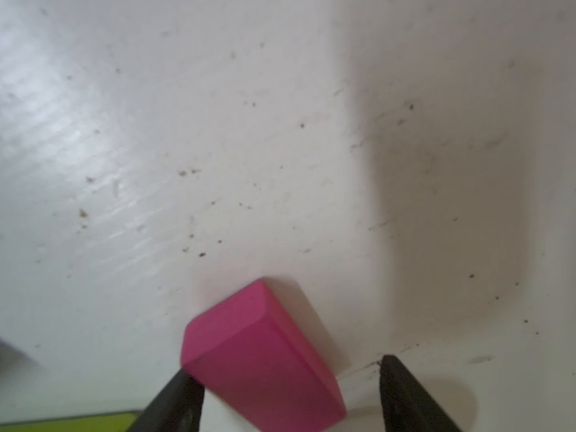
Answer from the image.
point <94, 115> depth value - 61 mm
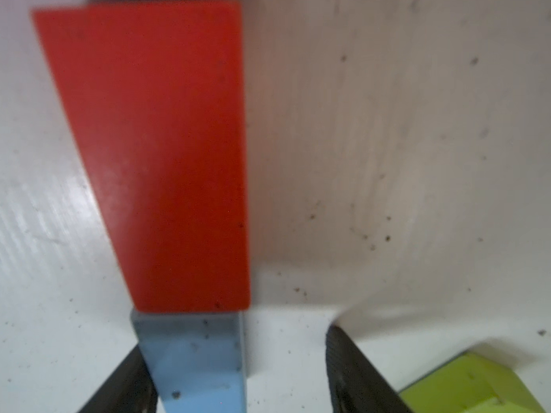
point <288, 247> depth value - 82 mm
